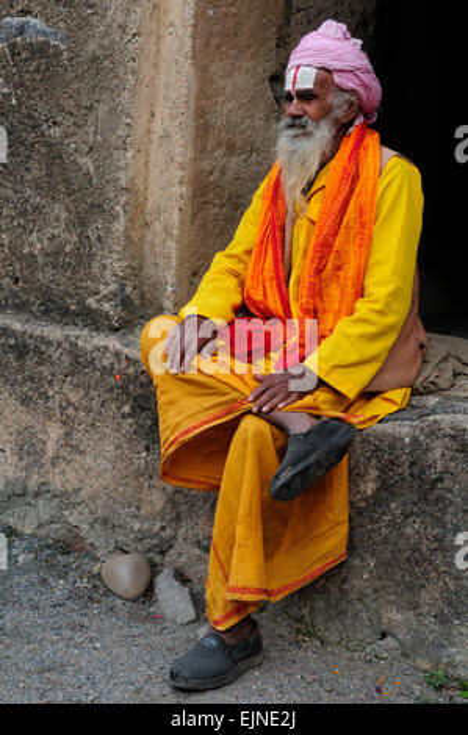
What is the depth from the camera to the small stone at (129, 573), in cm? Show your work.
Opposite edges: (100, 576), (152, 576)
True span across the line of sight ~ 18.6 cm
Span in the image = 152 - 100 = 52 px
Focal length ~ 930 px
Distance = focal length * true span / span in the image = 930 * 18.6 / 52 = 332.7 cm
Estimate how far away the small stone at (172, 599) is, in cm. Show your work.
Opposite edges: (165, 567), (182, 625)
True span across the line of sight ~ 21.0 cm
Span in the image = sqrt((182 - 165)**2 + (625 - 567)**2) = 60 px
Distance = focal length * true span / span in the image = 930 * 21.0 / 60 = 325.5 cm
